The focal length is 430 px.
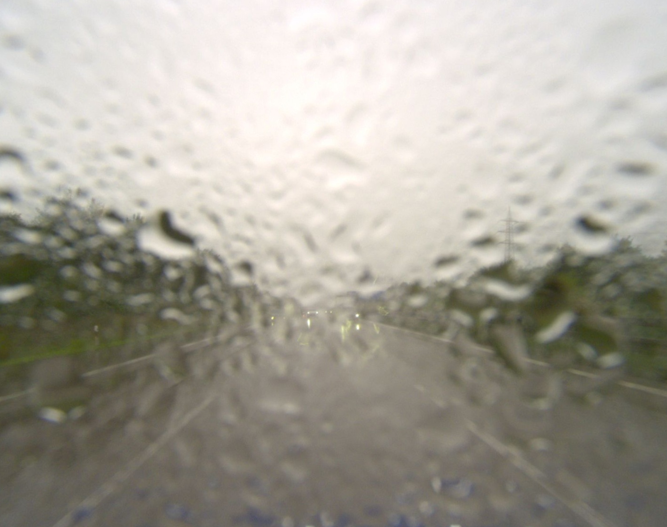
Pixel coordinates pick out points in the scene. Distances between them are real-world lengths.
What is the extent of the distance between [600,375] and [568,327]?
11.6 ft

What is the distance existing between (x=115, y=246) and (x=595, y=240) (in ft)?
171

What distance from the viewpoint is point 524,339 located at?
13793 mm

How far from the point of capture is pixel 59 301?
22600 mm

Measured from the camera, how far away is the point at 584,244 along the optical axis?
56.3m

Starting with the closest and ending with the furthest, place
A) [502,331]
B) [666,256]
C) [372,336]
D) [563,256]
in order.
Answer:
[502,331] → [372,336] → [666,256] → [563,256]

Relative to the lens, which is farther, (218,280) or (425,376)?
(218,280)

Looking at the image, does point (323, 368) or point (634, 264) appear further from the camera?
point (634, 264)

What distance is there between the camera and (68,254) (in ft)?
102

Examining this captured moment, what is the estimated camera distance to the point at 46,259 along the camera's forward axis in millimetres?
26818

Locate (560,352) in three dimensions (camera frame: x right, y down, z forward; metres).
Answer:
(6.02, 2.42, 11.65)

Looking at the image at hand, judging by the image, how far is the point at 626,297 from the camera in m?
47.0

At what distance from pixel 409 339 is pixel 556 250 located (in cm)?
4953

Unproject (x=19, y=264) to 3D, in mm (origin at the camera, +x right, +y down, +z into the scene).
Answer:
(-18253, 124, 24005)

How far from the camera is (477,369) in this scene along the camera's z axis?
35.2ft

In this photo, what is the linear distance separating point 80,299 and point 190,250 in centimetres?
4304

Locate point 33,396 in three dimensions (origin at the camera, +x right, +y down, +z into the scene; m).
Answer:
(-6.17, 2.72, 8.22)

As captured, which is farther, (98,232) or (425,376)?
(98,232)

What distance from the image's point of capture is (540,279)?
69.0 m

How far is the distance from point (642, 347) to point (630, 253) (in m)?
47.4

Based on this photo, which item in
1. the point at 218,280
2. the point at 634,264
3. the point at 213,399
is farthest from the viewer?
the point at 218,280

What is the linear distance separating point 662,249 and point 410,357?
1535 inches

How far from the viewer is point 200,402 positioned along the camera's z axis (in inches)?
295
